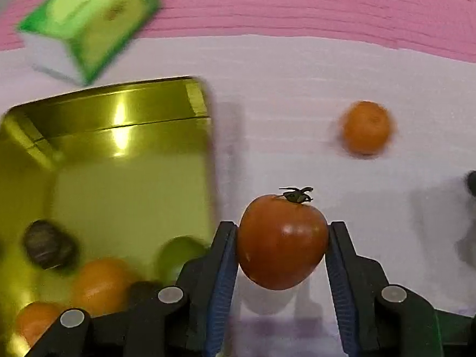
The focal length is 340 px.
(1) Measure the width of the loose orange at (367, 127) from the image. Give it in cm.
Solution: around 4.0 centimeters
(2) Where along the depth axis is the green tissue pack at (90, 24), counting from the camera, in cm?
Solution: around 25.0 centimeters
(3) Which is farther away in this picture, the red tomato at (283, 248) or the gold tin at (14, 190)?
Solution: the gold tin
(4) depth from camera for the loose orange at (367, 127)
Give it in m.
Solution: around 0.229 meters
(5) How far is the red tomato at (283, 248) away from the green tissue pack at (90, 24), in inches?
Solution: around 10.5 inches
